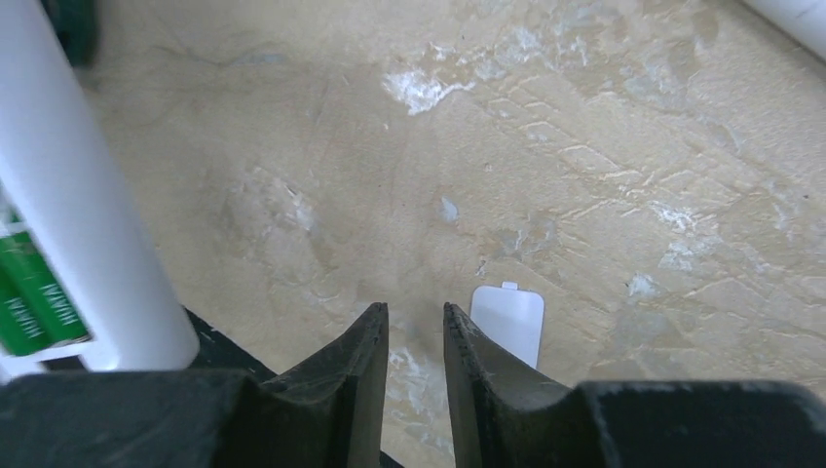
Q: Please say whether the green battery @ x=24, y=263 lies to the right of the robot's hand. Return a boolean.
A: false
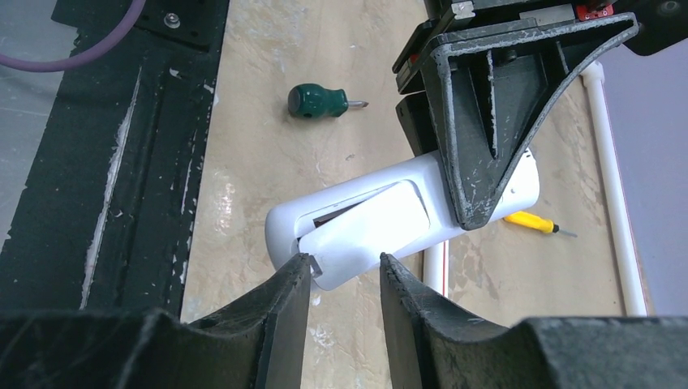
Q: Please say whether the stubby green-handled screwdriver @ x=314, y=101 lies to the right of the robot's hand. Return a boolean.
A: false
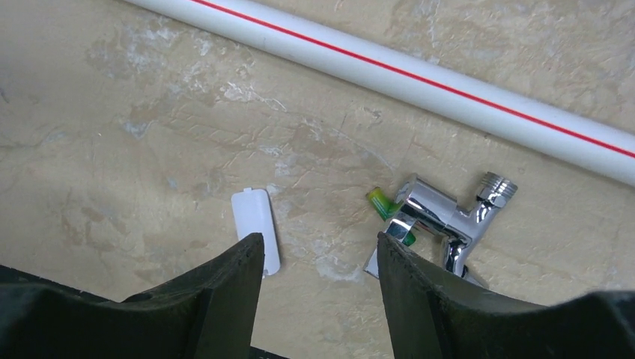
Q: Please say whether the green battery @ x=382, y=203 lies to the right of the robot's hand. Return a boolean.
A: true
